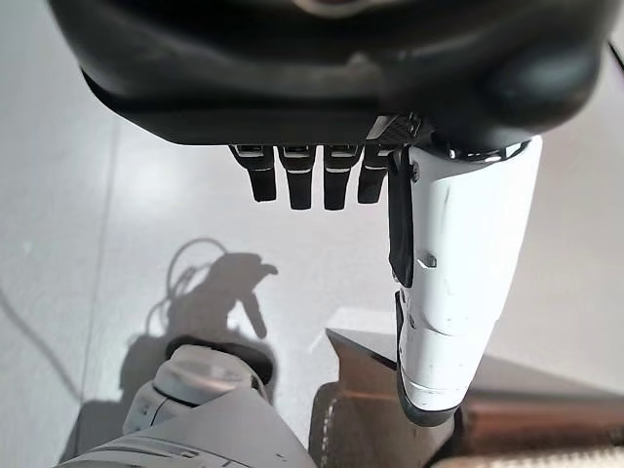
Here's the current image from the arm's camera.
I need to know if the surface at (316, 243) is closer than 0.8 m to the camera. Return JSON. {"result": true}
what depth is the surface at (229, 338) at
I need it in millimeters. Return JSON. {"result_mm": 530}
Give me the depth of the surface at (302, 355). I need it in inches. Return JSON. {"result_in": 21.5}
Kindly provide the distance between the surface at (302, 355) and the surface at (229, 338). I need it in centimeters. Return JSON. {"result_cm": 12.7}
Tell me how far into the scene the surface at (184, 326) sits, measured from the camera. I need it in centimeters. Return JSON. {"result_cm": 52.2}
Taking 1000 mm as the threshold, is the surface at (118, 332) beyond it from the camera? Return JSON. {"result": false}
